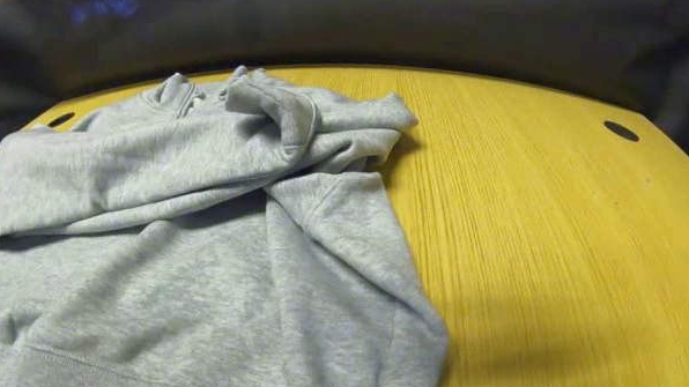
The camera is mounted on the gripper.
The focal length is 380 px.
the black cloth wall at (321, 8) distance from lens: 19 in.
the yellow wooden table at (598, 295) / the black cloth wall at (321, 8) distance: 21 in.
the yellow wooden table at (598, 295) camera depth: 7 in.
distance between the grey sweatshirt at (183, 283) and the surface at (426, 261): 6 in.
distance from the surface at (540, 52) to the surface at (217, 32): 19 in.
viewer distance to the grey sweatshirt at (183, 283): 8 in.
